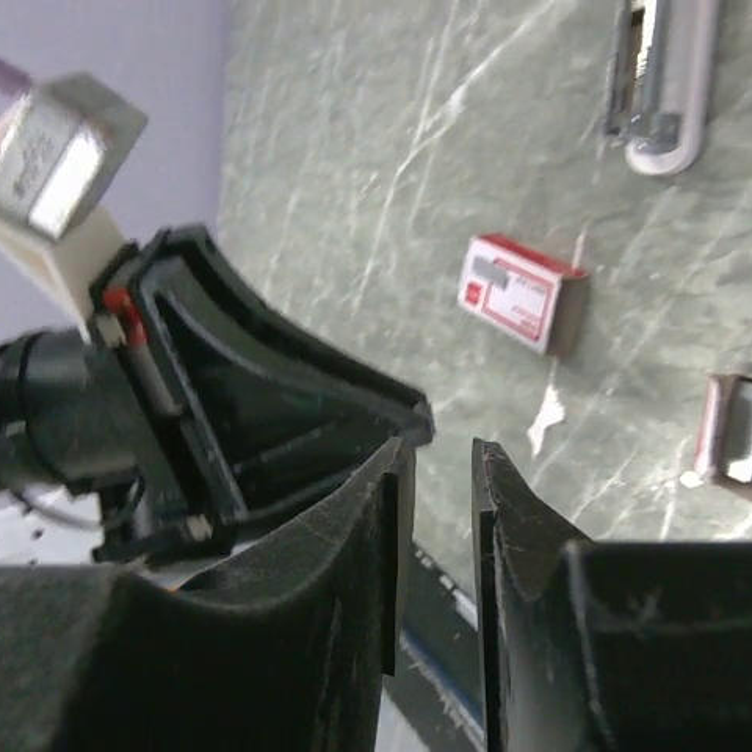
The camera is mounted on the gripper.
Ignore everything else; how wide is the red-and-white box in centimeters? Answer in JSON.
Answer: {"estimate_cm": 4.0}
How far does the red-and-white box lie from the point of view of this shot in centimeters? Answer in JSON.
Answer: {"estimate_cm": 31.2}
